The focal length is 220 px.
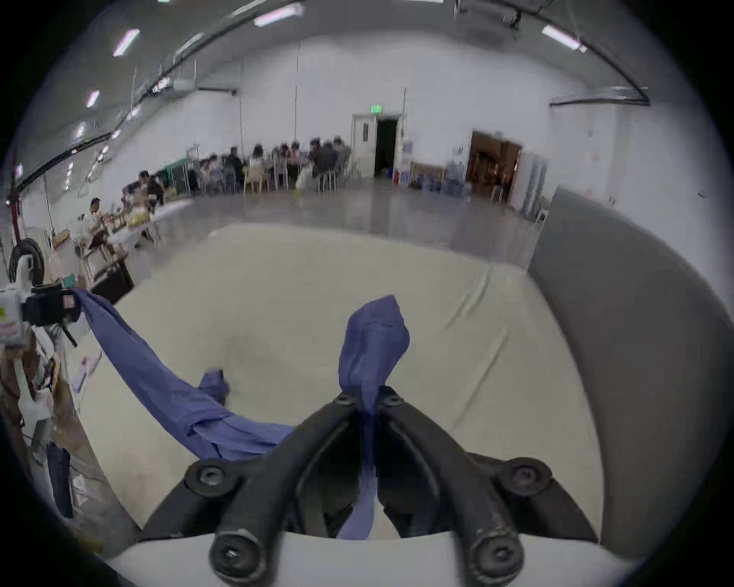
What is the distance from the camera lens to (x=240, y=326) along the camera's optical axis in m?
0.600

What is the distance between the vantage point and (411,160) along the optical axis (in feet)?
17.778

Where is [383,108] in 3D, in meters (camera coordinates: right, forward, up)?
(0.480, 4.768, 5.325)

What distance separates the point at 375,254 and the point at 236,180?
18.592 ft

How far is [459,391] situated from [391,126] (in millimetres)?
7012

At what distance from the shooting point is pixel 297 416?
40.8 cm

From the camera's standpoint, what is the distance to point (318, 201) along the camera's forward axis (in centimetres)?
377.3

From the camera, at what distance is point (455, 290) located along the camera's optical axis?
2.654 feet

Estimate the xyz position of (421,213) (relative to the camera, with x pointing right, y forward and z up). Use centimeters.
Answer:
(96.2, 359.6, 141.4)

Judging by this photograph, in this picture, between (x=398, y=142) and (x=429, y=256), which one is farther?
(x=398, y=142)

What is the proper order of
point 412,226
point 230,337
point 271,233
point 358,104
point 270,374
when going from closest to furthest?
point 270,374 → point 230,337 → point 271,233 → point 412,226 → point 358,104

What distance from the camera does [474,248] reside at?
8.298ft

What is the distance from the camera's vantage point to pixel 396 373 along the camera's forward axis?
0.513 m

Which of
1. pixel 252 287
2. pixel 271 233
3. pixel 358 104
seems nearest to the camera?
pixel 252 287

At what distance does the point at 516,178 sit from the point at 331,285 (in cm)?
688.2

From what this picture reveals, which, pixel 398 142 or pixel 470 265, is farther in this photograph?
pixel 398 142

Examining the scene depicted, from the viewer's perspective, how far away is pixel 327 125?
533.0cm

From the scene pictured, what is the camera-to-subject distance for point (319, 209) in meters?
3.352

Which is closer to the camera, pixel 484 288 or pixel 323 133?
pixel 484 288

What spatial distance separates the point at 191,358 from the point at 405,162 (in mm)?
6575

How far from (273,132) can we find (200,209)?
3.991m

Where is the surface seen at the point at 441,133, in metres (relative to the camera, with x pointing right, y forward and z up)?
(2.105, 4.841, 4.518)

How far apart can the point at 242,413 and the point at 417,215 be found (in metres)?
3.639
